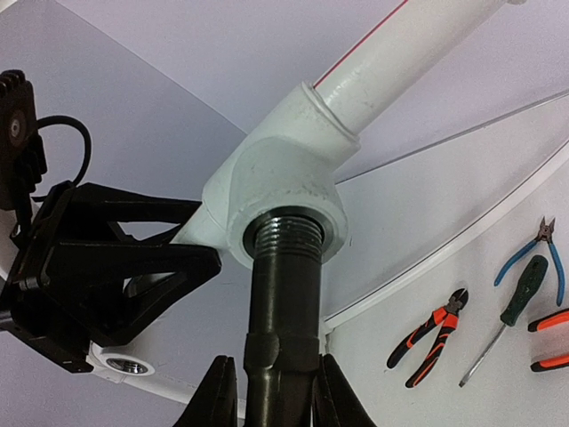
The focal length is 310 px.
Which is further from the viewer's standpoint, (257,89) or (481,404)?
(257,89)

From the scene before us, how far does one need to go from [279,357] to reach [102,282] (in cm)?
9.5

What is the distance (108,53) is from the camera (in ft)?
1.847

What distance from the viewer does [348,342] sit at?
0.497 m

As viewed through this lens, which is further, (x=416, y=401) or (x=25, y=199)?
(x=416, y=401)

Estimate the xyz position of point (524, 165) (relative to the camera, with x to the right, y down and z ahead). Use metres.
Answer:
(0.404, -0.079, 0.383)

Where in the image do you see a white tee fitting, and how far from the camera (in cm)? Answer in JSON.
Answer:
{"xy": [280, 179], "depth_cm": 9.1}

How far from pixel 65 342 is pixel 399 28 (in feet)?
0.656

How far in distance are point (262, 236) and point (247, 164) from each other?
0.028 metres

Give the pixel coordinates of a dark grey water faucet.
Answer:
[284, 294]

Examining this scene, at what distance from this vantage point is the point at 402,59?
8.9cm

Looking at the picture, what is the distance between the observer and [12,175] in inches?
3.82

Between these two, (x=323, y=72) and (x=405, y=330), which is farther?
(x=323, y=72)

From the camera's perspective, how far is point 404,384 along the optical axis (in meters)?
0.374

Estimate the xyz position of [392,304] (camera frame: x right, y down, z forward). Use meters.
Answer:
(0.192, 0.152, 0.473)

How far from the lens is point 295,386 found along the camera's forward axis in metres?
0.071

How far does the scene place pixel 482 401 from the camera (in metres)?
0.272

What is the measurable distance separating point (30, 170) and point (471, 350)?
47.5cm

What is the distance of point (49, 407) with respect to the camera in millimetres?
346
